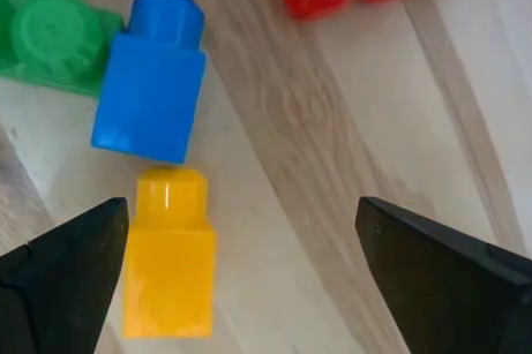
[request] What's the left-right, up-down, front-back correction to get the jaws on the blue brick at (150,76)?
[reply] left: 3 cm, up: 4 cm and forward: 2 cm
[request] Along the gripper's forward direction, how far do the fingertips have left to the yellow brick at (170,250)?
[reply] 1 cm
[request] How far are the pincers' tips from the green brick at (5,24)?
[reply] 10 cm
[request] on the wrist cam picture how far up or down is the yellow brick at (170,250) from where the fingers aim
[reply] down: 2 cm
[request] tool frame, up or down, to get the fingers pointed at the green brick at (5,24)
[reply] up
